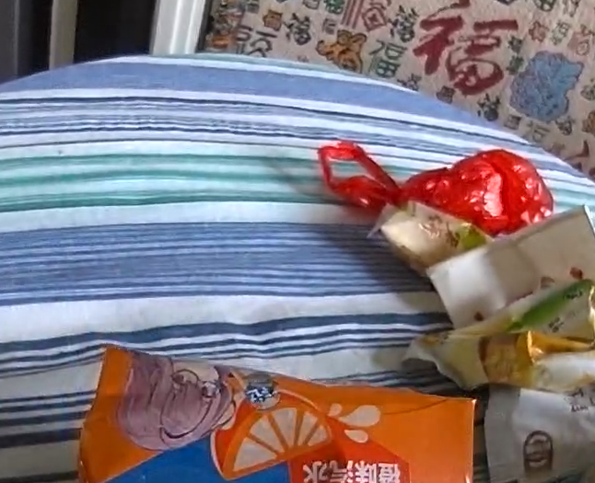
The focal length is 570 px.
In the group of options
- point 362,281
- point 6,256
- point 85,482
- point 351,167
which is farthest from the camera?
point 351,167

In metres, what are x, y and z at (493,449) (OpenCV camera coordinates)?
(0.071, 0.072, 0.185)

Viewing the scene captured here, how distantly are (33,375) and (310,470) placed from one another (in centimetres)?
11.3

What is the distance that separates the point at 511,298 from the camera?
0.24m

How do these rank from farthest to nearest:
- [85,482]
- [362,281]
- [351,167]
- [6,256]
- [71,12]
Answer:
[71,12] > [351,167] > [362,281] > [6,256] > [85,482]

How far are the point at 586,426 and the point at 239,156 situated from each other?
0.22 m

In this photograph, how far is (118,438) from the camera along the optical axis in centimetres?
10.5

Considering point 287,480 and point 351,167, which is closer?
point 287,480

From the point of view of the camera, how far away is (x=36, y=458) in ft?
0.48

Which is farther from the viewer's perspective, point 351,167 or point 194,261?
point 351,167

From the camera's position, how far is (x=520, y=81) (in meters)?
0.66

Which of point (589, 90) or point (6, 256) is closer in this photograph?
point (6, 256)

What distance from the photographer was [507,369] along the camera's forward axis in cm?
18.9

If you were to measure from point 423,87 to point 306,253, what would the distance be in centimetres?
48.6

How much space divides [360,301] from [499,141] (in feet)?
0.96

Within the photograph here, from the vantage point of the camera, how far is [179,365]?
4.57 inches

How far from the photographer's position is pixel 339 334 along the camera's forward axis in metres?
0.22

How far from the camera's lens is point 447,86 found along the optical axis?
675 mm

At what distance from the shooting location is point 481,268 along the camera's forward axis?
0.798 feet

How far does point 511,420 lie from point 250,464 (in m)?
0.12

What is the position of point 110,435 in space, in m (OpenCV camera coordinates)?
(-0.038, 0.038, 0.105)

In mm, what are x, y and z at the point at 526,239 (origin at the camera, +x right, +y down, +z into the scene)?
(106, -4, 252)

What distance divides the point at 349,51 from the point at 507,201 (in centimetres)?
42.7
